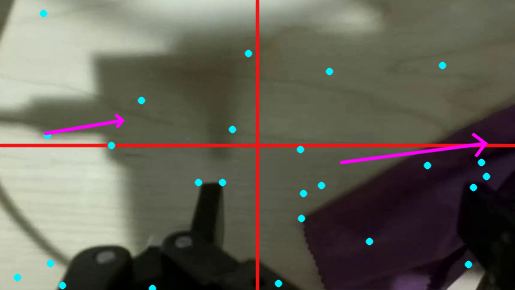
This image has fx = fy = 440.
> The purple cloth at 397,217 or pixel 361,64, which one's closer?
pixel 361,64
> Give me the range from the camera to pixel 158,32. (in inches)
6.0
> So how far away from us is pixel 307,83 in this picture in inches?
6.4
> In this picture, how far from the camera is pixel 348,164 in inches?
7.1
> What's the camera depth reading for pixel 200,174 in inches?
7.1
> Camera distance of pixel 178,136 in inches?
6.7
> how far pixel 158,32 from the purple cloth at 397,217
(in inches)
4.8
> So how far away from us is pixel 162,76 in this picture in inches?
6.3
